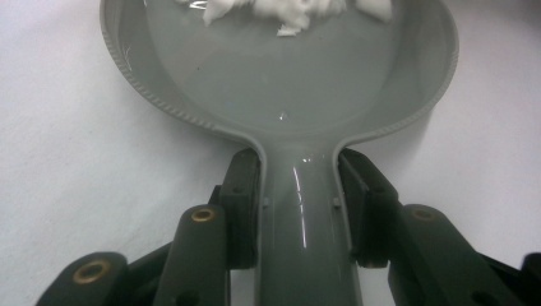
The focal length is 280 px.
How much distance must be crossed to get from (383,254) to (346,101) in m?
0.090

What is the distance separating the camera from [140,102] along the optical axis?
0.456ft

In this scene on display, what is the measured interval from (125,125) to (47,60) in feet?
0.203

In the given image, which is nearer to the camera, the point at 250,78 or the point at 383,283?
the point at 383,283

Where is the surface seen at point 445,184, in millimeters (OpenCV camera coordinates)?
(87, 15, 137)

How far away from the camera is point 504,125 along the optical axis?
0.515 ft

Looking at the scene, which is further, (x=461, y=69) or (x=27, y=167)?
(x=461, y=69)

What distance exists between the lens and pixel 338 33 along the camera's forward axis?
173 mm

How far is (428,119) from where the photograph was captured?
15.5cm

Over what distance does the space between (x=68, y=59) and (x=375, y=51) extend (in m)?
0.175

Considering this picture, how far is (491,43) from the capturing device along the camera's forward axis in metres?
0.188

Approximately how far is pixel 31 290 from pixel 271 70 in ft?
0.461

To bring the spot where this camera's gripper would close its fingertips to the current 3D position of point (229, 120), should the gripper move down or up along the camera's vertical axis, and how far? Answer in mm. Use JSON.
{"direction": "up", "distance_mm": 23}

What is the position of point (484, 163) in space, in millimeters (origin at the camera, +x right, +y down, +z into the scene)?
(112, 6, 144)

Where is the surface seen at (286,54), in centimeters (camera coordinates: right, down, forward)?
(0.9, -5.8, 16.3)

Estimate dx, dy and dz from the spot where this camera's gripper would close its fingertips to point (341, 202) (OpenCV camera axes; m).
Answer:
(0.012, 0.007, -0.030)

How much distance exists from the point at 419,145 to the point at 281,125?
0.248 ft

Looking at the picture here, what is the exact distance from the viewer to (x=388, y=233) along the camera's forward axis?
0.240ft

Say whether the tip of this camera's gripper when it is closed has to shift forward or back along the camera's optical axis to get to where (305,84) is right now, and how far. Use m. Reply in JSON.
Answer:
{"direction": "forward", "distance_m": 0.037}

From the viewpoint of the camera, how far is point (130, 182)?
4.77 inches

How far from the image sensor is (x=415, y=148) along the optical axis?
144 millimetres

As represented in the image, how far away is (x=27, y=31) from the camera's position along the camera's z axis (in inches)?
6.05

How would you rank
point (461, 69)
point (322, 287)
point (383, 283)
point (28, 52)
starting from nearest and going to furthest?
1. point (322, 287)
2. point (383, 283)
3. point (28, 52)
4. point (461, 69)

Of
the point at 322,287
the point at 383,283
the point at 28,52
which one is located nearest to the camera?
the point at 322,287

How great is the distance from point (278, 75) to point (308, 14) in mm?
53

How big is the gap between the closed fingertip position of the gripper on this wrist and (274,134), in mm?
18

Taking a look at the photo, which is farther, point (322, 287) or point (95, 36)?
point (95, 36)
